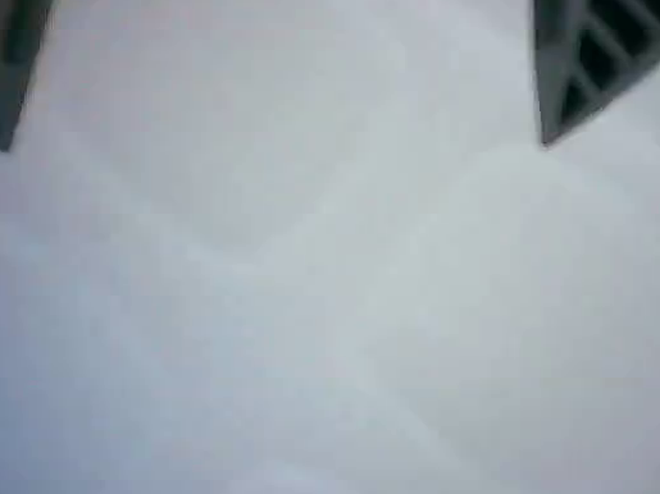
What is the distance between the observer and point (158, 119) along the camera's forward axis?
0.238 metres

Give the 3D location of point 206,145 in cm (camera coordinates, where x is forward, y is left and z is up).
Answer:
(23.7, 5.0, 4.1)

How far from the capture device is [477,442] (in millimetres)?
222

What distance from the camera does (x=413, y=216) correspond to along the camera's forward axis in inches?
9.10

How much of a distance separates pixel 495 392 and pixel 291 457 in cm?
8.3

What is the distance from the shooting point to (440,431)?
223 millimetres

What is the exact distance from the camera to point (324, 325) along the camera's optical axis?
0.229 meters

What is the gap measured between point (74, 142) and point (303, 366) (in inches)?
5.12

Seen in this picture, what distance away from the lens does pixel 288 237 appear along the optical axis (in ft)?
0.762

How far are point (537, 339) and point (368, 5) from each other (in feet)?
0.495

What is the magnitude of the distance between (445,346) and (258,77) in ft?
0.434

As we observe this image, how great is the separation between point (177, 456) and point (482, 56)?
0.657 feet

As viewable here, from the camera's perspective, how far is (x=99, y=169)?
238 millimetres

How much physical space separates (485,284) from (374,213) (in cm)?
5.2

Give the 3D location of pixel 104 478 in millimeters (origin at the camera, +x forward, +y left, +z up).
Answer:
(227, 88, -90)

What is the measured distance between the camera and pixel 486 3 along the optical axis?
23.8cm

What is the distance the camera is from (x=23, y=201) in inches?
9.35

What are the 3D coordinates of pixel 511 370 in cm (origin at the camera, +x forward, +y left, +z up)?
(22.4, -7.1, -4.8)
